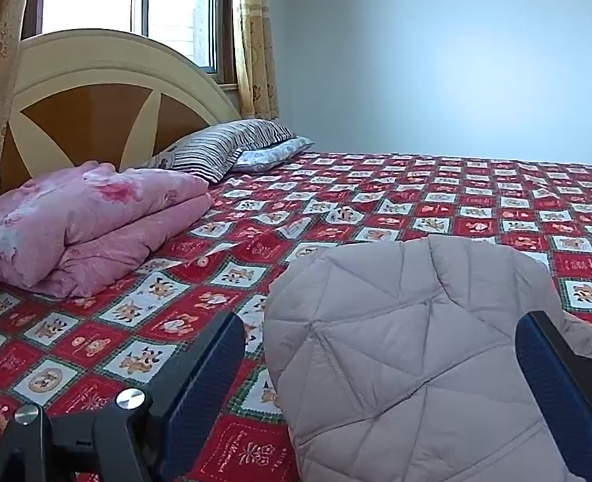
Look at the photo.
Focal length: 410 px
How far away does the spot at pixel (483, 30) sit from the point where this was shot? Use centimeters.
about 186.4 centimeters
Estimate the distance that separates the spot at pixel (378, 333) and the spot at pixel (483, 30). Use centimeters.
about 224.0 centimeters
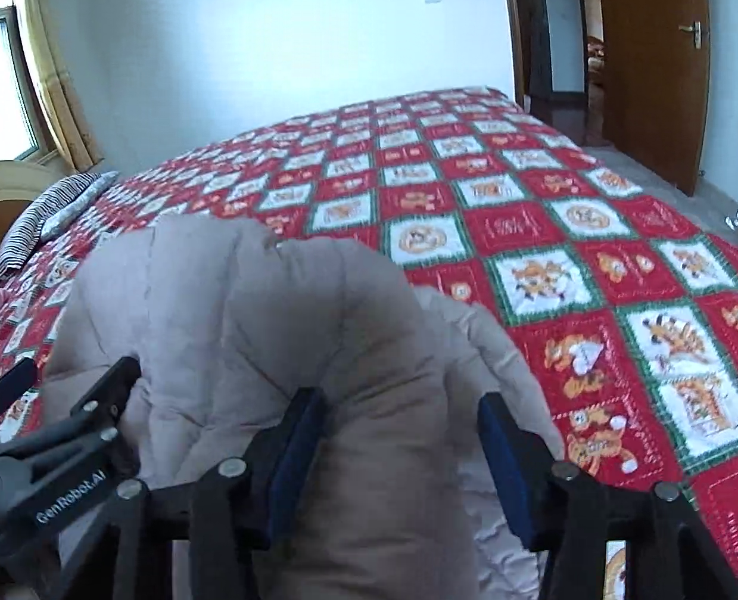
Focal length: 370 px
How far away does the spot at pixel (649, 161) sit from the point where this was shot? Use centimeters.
about 139.9 centimeters
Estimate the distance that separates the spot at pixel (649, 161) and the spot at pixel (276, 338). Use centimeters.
about 211.5 centimeters
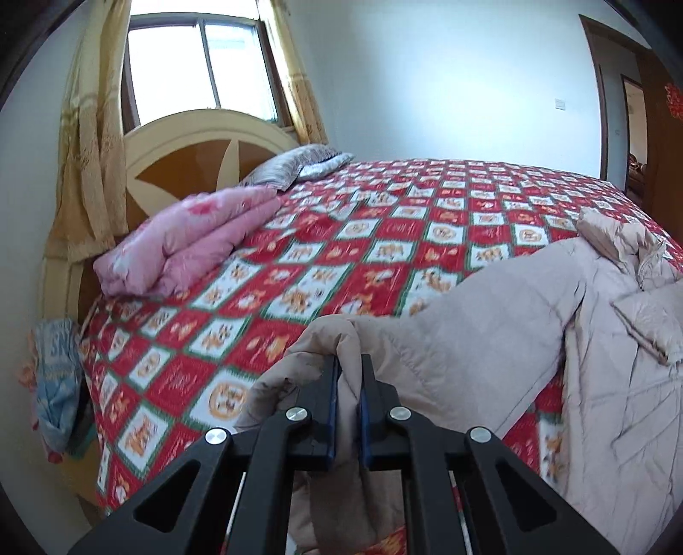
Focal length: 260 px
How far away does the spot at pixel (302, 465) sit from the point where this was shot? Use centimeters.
about 6.1 centimeters
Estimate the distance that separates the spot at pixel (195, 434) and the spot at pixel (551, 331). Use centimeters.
about 39.3 centimeters
